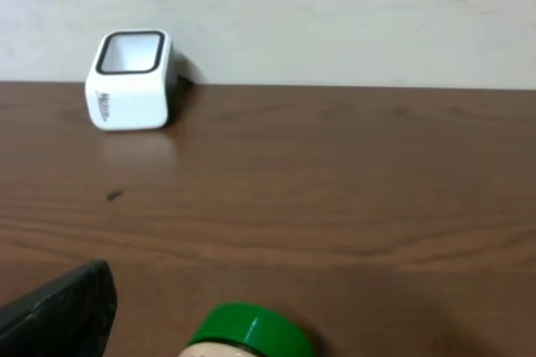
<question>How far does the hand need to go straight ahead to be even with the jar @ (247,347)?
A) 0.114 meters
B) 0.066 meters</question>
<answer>B) 0.066 meters</answer>
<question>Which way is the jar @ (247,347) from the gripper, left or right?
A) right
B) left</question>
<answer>B) left</answer>
